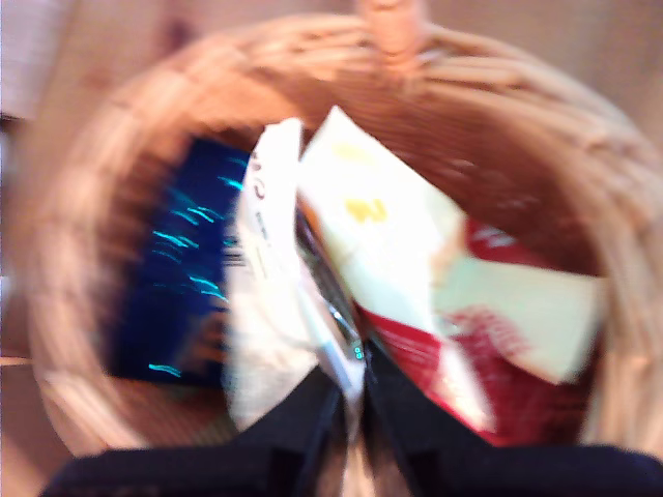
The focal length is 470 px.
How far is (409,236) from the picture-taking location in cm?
13.3

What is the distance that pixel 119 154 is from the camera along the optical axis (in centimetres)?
17.1

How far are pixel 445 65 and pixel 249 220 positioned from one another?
7.1 cm

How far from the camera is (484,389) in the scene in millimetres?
128

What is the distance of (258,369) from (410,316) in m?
0.042

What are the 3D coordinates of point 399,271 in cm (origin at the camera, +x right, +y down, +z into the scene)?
(1.7, 0.5, 12.9)

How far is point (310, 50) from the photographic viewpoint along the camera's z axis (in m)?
0.144

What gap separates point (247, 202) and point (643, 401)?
11.0cm

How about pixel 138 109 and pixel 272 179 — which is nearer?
pixel 272 179

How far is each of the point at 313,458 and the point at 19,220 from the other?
316 millimetres

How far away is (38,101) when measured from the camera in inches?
12.81

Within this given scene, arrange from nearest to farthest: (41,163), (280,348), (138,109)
(280,348) → (138,109) → (41,163)

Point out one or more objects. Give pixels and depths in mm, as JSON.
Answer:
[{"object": "basket", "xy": [496, 93], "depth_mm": 133}]

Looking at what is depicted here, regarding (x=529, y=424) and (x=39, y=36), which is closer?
(x=529, y=424)

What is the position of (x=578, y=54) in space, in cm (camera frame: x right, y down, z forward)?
(12.4, -10.3, 24.3)

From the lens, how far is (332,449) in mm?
97

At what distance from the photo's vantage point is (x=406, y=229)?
0.133m

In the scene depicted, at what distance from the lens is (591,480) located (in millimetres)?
52
